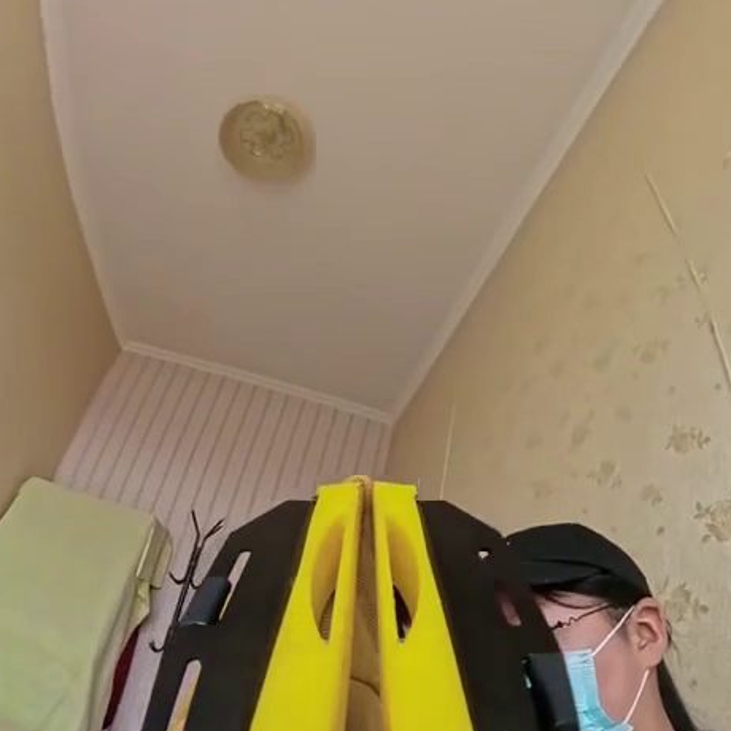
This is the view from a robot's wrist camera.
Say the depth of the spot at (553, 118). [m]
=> Depth: 1.659 metres.
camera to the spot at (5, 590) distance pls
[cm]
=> 169.3 centimetres.
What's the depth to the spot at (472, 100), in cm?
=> Its depth is about 169.2 centimetres.
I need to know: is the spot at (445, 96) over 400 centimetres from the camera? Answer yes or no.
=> No
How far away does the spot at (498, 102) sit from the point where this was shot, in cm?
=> Around 167.5 centimetres.
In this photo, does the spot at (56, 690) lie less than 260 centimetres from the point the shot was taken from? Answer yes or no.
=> Yes
